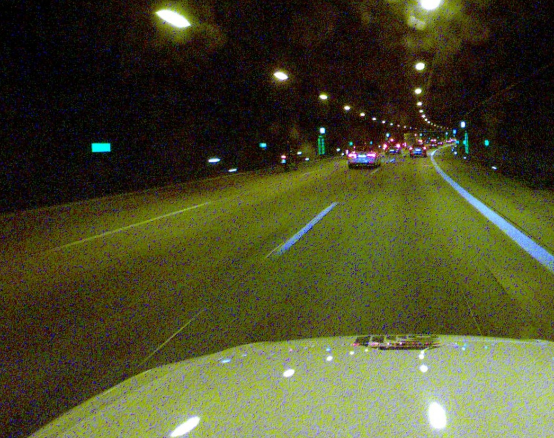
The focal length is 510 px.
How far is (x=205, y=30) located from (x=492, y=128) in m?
22.3

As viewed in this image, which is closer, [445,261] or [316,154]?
[445,261]

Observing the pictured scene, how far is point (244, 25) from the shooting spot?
48.6ft

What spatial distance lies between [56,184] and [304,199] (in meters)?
7.94

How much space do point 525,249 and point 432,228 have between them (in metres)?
2.18

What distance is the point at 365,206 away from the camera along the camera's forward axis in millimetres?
12190

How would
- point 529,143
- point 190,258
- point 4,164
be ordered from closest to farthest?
point 190,258, point 4,164, point 529,143

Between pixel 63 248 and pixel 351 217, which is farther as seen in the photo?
pixel 351 217

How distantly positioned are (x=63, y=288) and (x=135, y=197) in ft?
34.7

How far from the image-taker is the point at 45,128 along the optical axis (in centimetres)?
1688

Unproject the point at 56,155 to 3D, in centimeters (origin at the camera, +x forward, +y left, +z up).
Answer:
(1743, 646, 202)

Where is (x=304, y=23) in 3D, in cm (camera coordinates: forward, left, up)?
(1451, -81, 558)

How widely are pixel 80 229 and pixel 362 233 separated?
5248mm

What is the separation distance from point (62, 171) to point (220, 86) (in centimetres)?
1211

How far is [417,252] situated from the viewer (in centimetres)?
689

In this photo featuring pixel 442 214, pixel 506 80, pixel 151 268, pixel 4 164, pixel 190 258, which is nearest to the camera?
pixel 151 268

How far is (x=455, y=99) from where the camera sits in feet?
138

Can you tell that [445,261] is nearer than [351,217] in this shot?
Yes

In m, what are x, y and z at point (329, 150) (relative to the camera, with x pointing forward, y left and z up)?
(61.65, -6.55, 8.04)

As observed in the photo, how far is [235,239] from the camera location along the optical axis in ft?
28.3

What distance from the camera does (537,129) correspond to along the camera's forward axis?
19.1 meters

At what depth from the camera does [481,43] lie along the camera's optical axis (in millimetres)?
17180

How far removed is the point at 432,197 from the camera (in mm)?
13790
